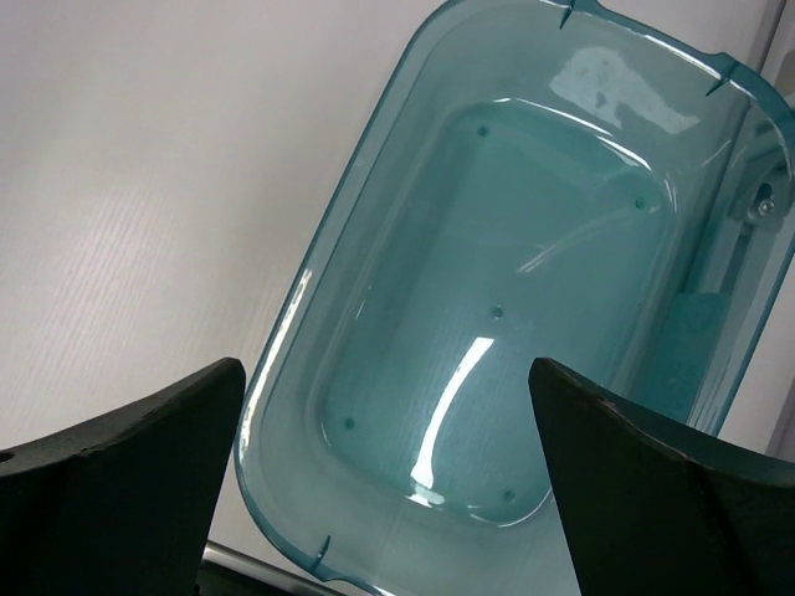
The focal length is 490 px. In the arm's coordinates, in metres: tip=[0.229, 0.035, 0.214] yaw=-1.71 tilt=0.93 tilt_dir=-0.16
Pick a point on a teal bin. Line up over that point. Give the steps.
Teal bin: pixel (564, 191)
Spot straight below the gripper: (378, 345)
Offset right in the image ≈ 0.136 m
Offset up in the image ≈ 0.114 m
Image right, in the arm's axes = (cos(yaw), sin(yaw)) = (cos(-1.71), sin(-1.71)) = (-0.139, -0.990)
Image up, in the arm's axes = (-sin(yaw), cos(yaw)) = (0.990, -0.139)
Move = offset right * image right + offset up * image up = 0.136 * (-0.139, -0.990) + 0.114 * (0.990, -0.139) = (0.094, -0.150) m
New position = tip + move = (0.229, 0.035) + (0.094, -0.150) = (0.323, -0.115) m
Distance to move = sqrt(0.094^2 + (-0.150)^2) = 0.177 m
Lined up already (within 0.02 m)? 0.177 >= 0.02, so no
